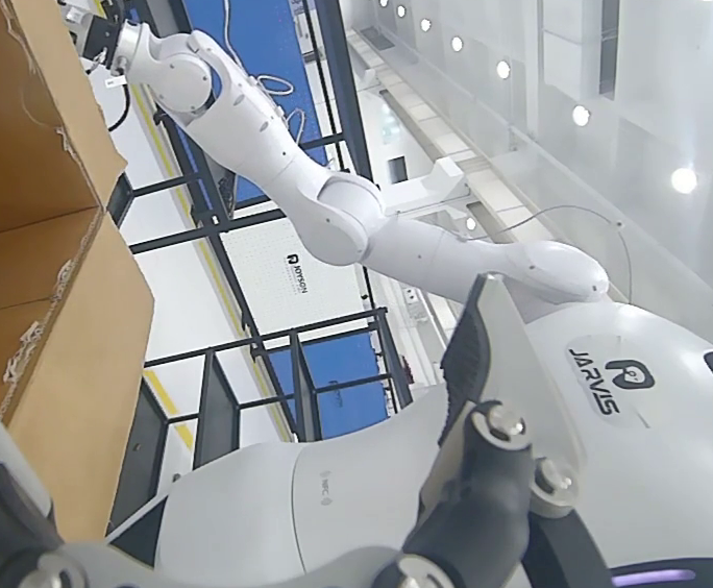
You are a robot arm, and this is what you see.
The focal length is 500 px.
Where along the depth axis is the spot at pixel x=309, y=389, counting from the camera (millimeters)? 1914 mm or so.
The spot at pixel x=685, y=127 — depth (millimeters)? I'd say 4742 mm.
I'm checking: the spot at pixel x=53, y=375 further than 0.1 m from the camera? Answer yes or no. yes
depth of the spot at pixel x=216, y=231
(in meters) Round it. About 1.14 m from the camera.
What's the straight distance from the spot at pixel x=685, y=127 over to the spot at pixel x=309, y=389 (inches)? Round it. Estimated: 175 in.
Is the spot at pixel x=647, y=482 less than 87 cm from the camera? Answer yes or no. yes
